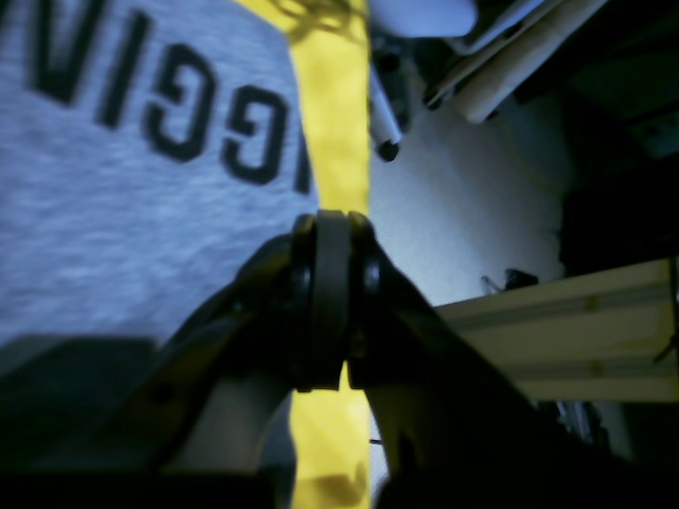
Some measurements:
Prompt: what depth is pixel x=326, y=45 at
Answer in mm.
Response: 269

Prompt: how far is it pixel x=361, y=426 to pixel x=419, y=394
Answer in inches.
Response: 5.6

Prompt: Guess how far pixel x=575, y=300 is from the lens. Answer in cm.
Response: 22.3

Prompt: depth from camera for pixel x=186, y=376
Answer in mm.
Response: 64

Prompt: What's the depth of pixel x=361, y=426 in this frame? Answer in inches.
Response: 7.9

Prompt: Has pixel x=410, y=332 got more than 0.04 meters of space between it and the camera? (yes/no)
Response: Yes

